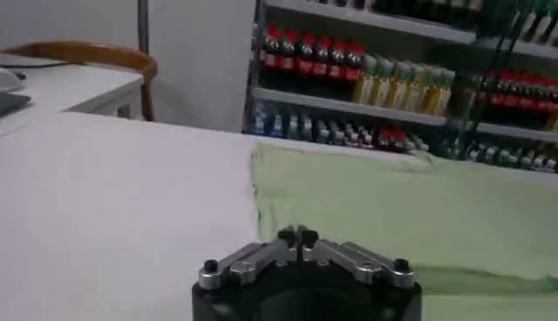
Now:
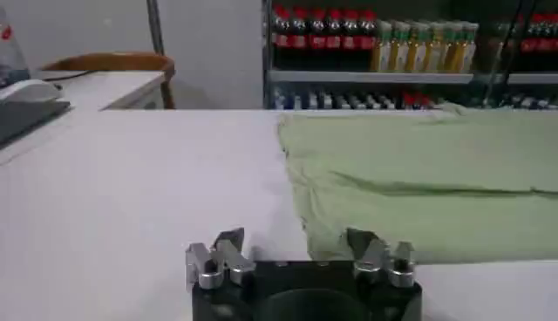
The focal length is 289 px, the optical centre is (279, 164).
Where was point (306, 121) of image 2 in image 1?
[280, 154]
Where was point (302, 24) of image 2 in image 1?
[291, 47]
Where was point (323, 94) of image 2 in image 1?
[304, 117]
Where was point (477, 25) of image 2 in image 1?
[454, 73]
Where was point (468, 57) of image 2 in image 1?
[443, 101]
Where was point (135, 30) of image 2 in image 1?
[121, 25]
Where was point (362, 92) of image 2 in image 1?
[342, 120]
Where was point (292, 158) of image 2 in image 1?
[261, 195]
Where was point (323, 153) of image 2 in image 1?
[293, 192]
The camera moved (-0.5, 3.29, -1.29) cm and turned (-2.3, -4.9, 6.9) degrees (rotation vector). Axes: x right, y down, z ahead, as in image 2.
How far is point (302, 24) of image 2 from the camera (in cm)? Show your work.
Same point in image 1: (291, 47)
Lens distortion: small
With the camera's turn undone = (291, 47) rotated by (2.3, 4.9, -6.9) degrees = (301, 31)
Shift in y = 31 − 24 = 7 px, too small to triangulate
Estimated depth ≈ 116.6 cm
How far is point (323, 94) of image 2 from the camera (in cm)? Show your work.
Same point in image 1: (304, 117)
Lens distortion: small
With the camera's turn undone = (304, 117) rotated by (2.3, 4.9, -6.9) degrees = (323, 100)
Shift in y = 100 − 94 = 6 px, too small to triangulate
Estimated depth ≈ 138.8 cm
